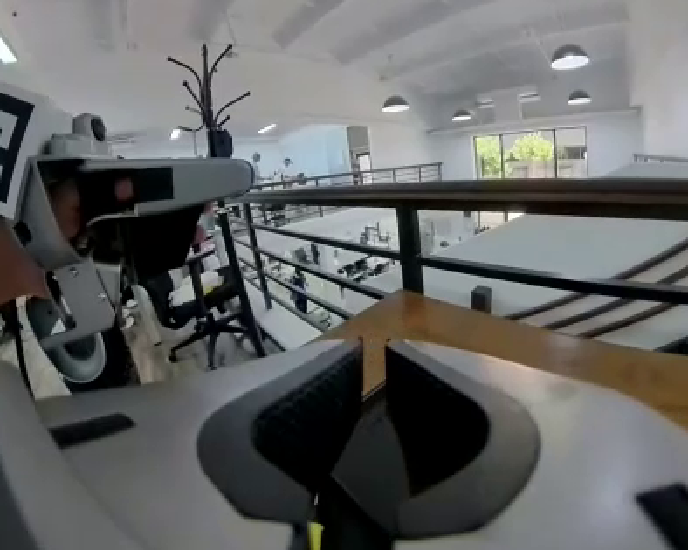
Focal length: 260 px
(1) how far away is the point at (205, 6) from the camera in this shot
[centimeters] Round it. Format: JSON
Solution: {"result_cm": 233}
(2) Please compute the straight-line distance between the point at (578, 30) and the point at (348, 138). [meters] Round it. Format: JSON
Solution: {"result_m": 5.49}
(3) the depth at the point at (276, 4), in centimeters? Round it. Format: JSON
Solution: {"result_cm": 265}
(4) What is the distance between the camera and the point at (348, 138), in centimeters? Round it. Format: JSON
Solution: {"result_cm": 583}
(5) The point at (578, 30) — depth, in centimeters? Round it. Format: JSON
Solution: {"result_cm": 224}
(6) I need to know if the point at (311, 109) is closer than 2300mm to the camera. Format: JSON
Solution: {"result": false}
